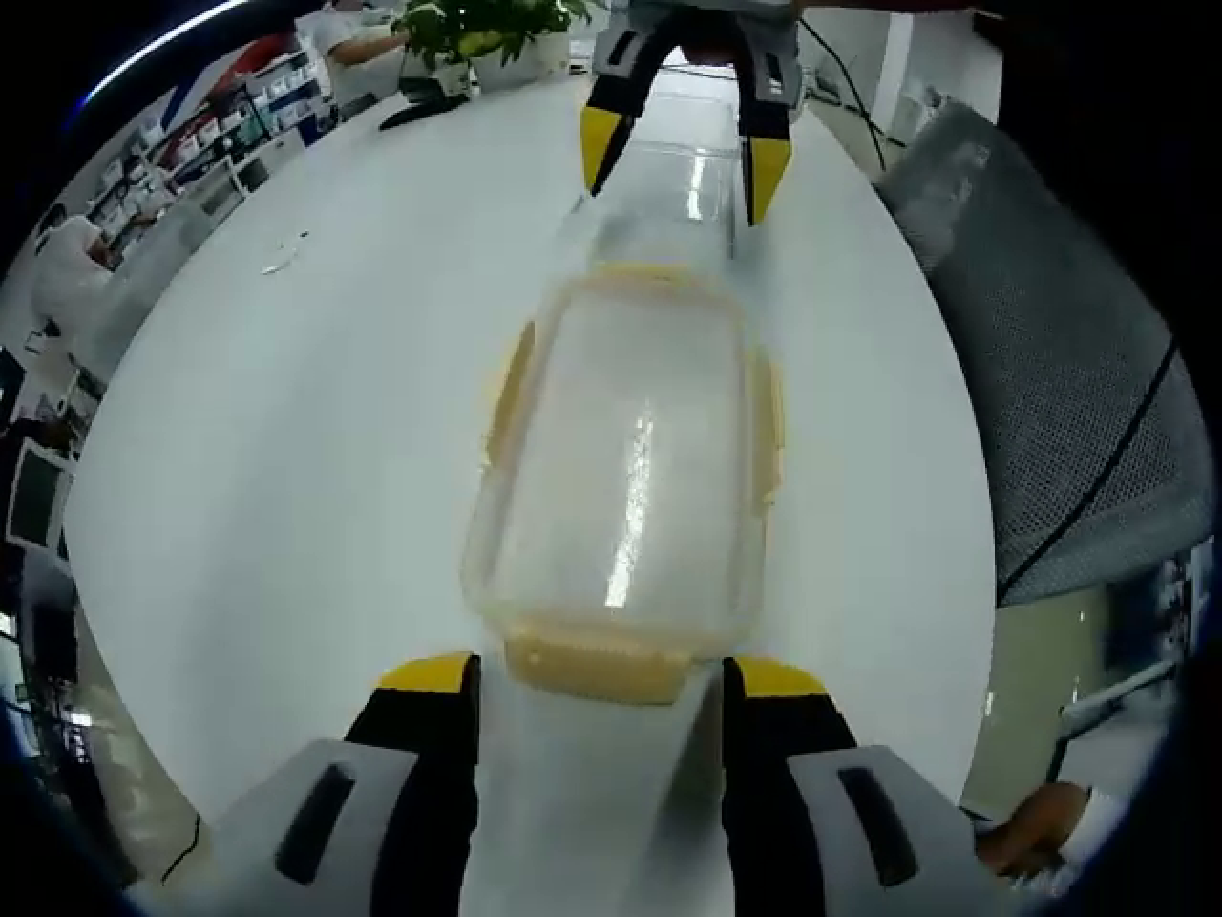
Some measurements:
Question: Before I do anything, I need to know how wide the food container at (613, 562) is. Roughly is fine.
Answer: 12cm

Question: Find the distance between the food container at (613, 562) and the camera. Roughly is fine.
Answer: It's about 15cm away.

